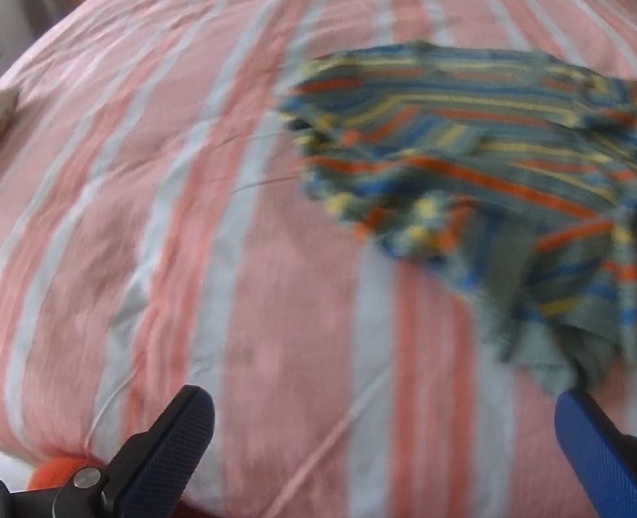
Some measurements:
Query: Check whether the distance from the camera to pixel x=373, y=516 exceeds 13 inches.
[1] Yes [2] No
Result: [2] No
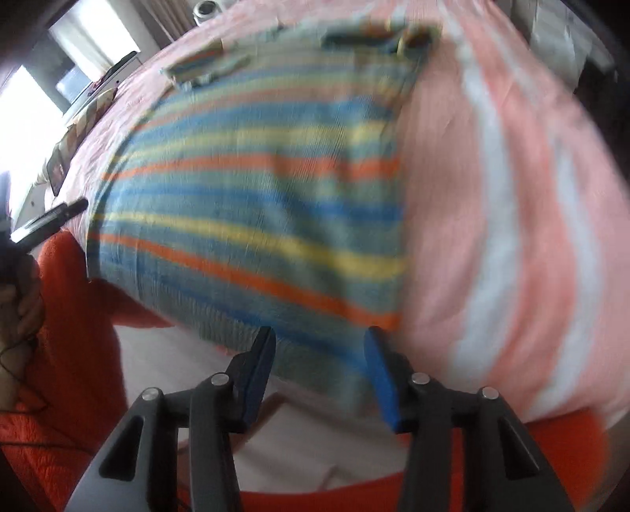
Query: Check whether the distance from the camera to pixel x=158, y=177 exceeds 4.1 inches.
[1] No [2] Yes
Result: [2] Yes
